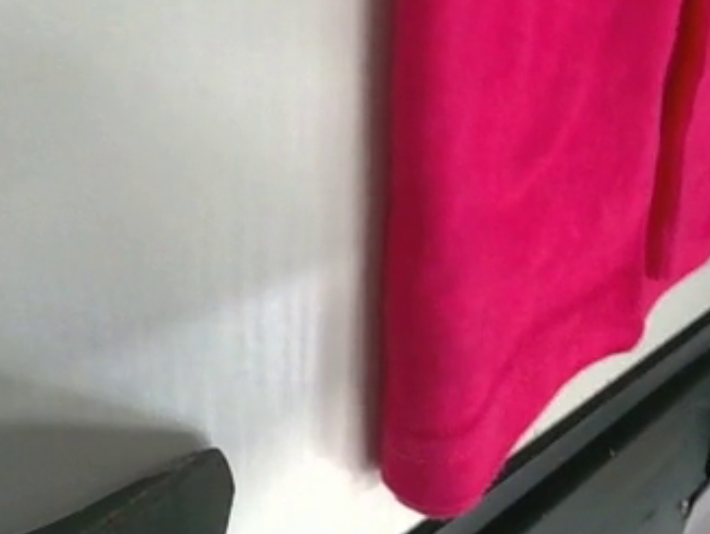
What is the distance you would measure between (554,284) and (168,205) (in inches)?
4.02

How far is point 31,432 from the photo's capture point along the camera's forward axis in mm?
126

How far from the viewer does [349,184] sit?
155 millimetres

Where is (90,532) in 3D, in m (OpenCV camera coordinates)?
(-0.032, 0.032, 0.108)

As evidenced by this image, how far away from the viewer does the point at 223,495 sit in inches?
5.93

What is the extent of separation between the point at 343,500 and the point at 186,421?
0.182 feet

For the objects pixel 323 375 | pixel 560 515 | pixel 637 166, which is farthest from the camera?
pixel 560 515

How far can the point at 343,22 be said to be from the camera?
142mm

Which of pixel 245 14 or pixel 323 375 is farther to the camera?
pixel 323 375

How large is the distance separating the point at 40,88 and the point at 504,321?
4.12 inches

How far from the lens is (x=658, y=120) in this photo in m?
0.207

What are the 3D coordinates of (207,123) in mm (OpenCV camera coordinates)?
(-20, -20, 130)

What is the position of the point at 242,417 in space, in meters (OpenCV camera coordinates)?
(-0.020, 0.027, 0.156)

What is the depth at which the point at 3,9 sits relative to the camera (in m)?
0.105

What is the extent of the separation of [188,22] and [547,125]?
8.2cm

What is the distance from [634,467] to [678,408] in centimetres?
3.8

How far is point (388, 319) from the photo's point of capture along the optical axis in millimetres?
168

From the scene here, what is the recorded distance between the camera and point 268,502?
0.171 meters

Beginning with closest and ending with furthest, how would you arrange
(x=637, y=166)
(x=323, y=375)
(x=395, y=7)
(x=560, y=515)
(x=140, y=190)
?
1. (x=140, y=190)
2. (x=395, y=7)
3. (x=323, y=375)
4. (x=637, y=166)
5. (x=560, y=515)

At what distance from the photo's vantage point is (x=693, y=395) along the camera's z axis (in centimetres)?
36.9

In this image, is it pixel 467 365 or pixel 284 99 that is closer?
pixel 284 99

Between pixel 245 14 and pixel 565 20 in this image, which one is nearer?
pixel 245 14
